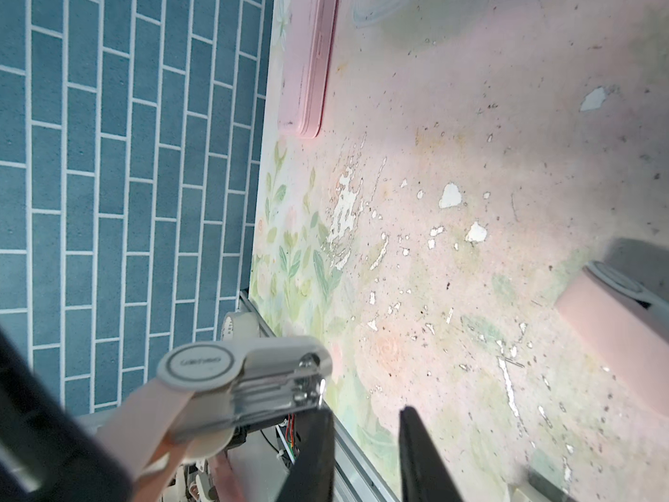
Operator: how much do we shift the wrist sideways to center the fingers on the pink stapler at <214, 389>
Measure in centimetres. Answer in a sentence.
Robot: The TCP must translate sideways to align with the pink stapler at <214, 389>, by 4.3 cm left.
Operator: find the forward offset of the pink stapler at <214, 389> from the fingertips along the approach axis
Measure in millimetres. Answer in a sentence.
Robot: The along-axis distance from the fingertips to the pink stapler at <214, 389> works out to 6 mm.
